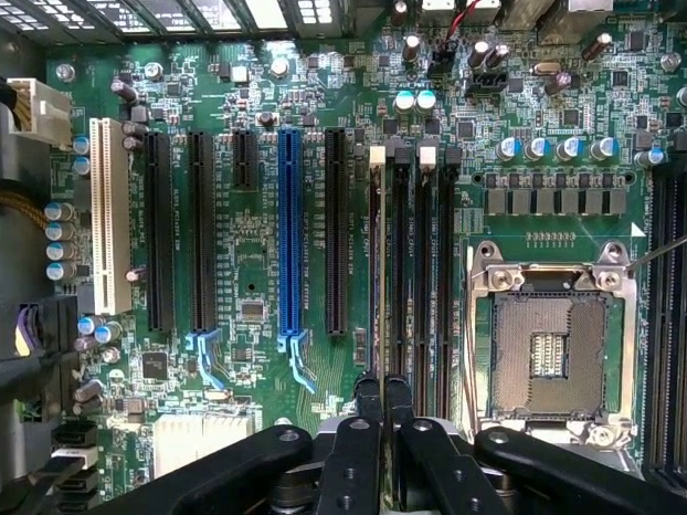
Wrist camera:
### Depth to the empty socket at (548,351), please. In millimetres, please.
195 mm

### Depth to the board at (249,279), please. In millimetres, please.
202 mm

### Depth to the ram at (377,270), please. In millimetres, please.
197 mm

### Depth to the surface at (167,346), please. In millimetres, please.
205 mm

### Depth to the surface at (407,117), please. In millimetres, please.
195 mm

### Depth to the surface at (139,188), please. In millimetres, please.
202 mm

### Using depth, how far is the empty socket at (548,351) from the ram at (377,270) in millimetres?
86 mm

